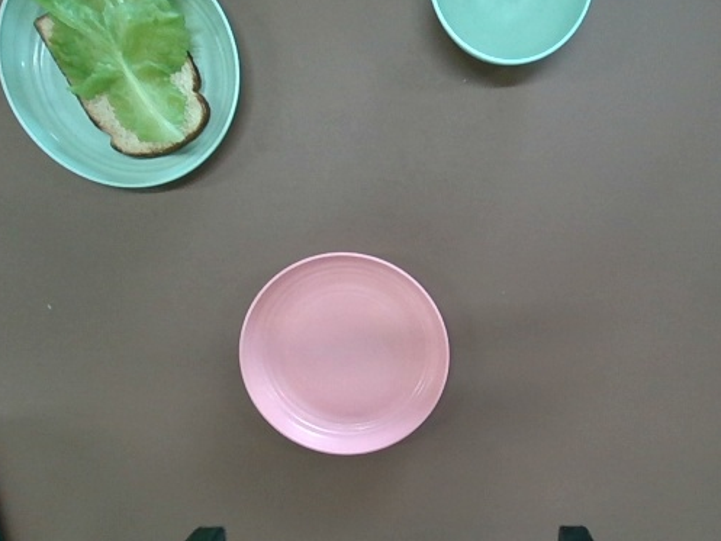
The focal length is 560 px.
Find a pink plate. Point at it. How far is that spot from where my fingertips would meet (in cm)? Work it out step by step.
Where the fingertips would meet: pixel (394, 539), depth ~ 16.4 cm
Pink plate: pixel (343, 350), depth ~ 55.6 cm
Forward = object depth - fingertip depth = 55.6 - 16.4 = 39.2 cm
Right of the fingertips ~ -7.5 cm
Down from the fingertips ~ -3.9 cm
Total distance = sqrt(forward**2 + right**2 + down**2) = sqrt(39.2**2 + (-7.5)**2 + (-3.9)**2) = 40.1 cm
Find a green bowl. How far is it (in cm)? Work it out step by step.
Pixel: (507, 16)
Edges: (440, 18), (582, 18)
Span in the image = 582 - 440 = 142 px
True span ~ 11.8 cm
Depth = focal length * true span / span in the image = 560 * 11.8 / 142 = 46.5 cm
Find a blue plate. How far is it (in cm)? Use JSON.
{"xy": [50, 110], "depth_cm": 48.8}
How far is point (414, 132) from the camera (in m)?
0.517
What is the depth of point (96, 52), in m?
0.458
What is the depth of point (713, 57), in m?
0.516
